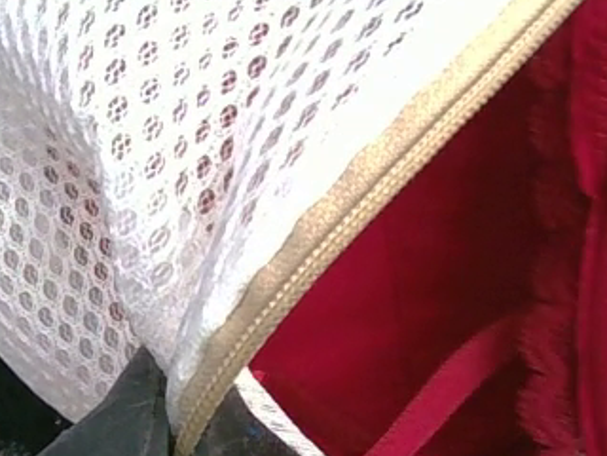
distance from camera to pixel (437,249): 160 millimetres.
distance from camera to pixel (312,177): 88 millimetres.
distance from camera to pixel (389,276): 161 millimetres.
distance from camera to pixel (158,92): 107 millimetres.
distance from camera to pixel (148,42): 108 millimetres.
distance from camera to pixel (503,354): 152 millimetres.
